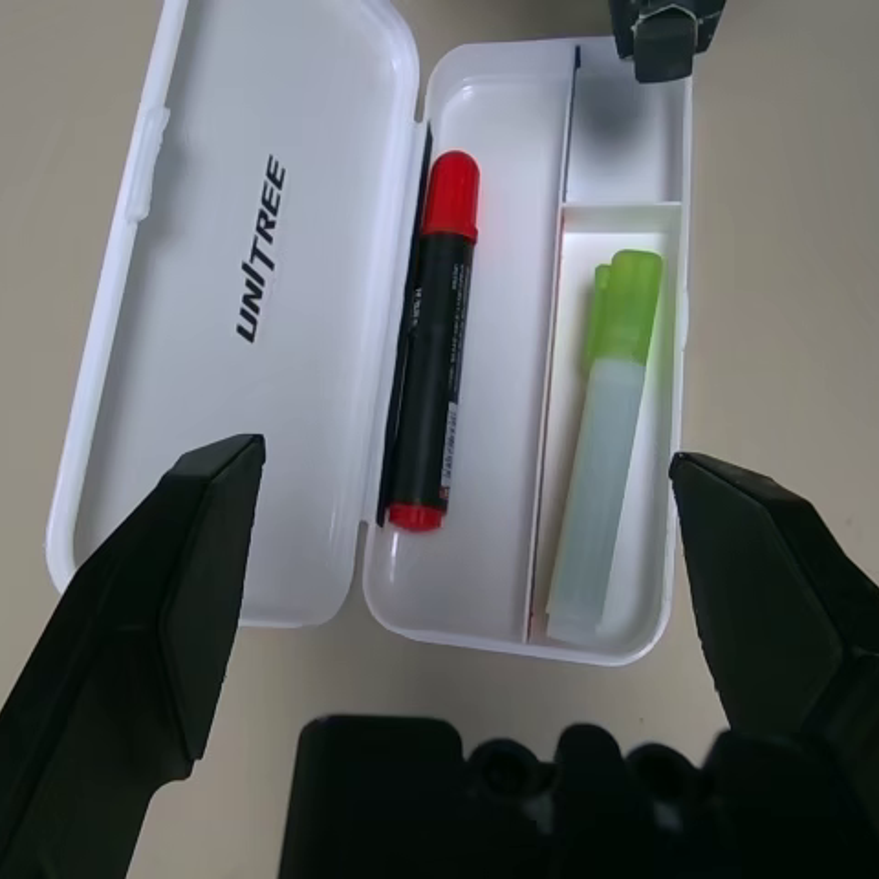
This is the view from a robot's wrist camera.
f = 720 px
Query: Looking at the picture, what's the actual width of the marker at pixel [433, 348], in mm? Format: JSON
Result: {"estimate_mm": 17}
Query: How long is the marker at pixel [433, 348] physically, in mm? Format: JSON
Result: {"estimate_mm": 123}
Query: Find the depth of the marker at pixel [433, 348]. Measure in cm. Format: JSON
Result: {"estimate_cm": 21.8}
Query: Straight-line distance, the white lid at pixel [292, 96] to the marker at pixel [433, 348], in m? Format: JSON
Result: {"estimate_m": 0.083}
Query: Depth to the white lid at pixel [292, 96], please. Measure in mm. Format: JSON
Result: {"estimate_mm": 206}
